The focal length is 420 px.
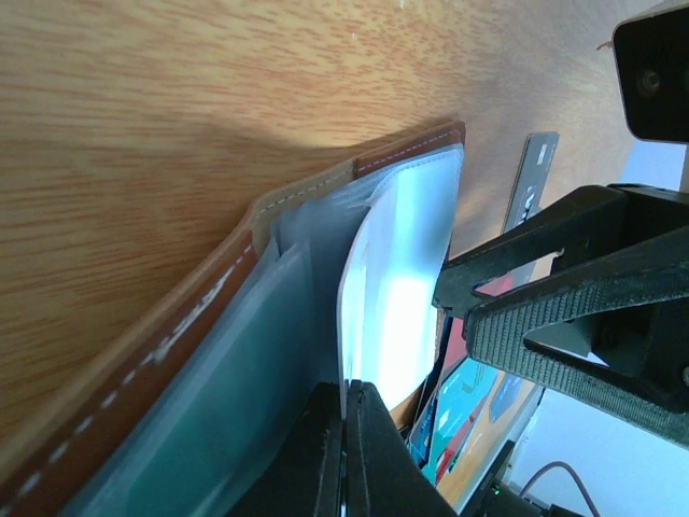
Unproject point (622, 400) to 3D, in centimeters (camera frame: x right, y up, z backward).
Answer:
(8.1, -4.1, -11.9)

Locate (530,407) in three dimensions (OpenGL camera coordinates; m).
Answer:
(0.297, -0.239, -0.656)

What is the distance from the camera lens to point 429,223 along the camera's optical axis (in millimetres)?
134

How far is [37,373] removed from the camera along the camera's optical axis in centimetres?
6.2

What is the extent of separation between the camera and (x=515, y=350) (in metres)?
0.12

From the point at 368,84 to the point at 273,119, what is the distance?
30 mm

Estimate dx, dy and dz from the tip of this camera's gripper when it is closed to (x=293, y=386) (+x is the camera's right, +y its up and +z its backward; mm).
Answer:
(-12, 3, -4)

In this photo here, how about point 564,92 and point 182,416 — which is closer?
point 182,416

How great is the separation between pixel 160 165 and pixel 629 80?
0.539 feet

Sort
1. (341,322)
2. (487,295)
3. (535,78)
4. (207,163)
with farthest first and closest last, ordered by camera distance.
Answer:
(535,78) → (487,295) → (341,322) → (207,163)

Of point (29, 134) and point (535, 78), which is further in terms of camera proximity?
point (535, 78)

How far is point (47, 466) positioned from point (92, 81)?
0.06m

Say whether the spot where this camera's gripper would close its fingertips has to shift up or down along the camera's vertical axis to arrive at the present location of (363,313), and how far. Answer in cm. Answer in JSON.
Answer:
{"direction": "up", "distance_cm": 1.8}

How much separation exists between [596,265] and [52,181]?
0.12 meters

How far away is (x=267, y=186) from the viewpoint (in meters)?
0.08

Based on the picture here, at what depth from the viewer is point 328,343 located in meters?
0.10

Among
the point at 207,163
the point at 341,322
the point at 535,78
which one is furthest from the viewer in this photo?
the point at 535,78

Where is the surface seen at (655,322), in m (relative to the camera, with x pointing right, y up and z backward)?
(0.094, -0.020, -0.124)

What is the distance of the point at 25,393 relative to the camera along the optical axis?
61mm

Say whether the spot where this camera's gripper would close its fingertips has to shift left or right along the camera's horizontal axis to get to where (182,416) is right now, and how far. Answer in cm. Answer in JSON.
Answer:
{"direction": "left", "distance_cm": 3.0}

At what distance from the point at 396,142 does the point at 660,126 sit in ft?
0.34

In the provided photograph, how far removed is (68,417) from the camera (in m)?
0.06

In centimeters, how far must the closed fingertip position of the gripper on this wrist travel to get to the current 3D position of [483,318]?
4.7

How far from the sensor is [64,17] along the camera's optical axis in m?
0.05

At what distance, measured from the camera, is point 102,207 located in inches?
2.40

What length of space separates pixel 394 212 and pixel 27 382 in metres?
0.09

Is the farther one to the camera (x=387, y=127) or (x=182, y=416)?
(x=387, y=127)
